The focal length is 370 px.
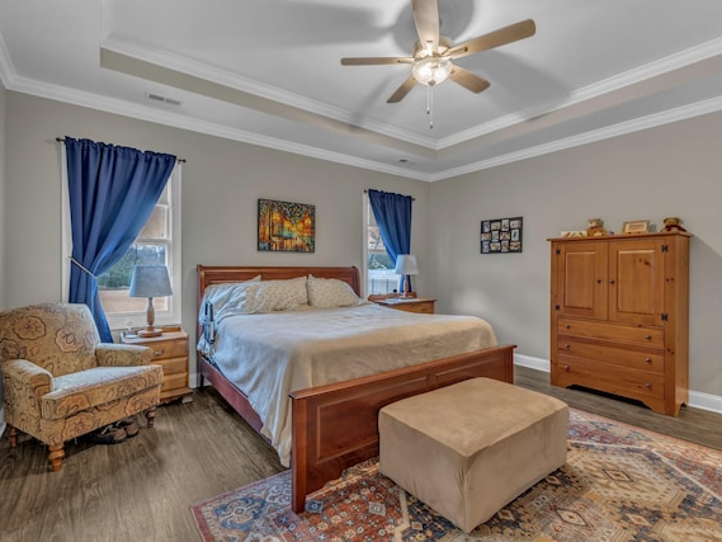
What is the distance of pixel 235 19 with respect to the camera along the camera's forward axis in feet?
8.40

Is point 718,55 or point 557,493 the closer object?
point 557,493

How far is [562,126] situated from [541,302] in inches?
79.0

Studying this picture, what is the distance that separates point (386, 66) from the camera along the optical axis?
10.5ft

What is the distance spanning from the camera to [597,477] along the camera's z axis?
224 centimetres

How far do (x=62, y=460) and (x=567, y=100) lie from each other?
16.7 ft

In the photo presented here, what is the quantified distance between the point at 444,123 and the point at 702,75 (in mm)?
2212

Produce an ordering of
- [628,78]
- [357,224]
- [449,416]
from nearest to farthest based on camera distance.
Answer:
[449,416] → [628,78] → [357,224]

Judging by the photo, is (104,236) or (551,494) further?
(104,236)

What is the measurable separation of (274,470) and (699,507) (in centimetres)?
233

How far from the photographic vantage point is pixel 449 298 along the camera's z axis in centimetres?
571

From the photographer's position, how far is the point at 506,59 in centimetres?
307

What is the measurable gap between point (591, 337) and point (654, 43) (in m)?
2.52

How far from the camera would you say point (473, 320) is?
10.2 ft

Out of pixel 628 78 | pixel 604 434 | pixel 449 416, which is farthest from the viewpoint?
pixel 628 78

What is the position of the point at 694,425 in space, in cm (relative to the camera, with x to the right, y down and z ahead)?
(266, 124, 307)

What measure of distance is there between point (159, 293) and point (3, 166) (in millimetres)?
1493

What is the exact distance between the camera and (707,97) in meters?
3.30

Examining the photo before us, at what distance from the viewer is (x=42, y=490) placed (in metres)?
2.00

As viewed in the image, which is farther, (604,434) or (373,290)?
(373,290)

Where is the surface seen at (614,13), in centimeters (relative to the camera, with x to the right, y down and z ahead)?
(171, -174, 257)

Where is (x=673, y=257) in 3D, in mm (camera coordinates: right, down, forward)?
(2666, -121, 3274)

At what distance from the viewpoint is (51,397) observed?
6.96 feet
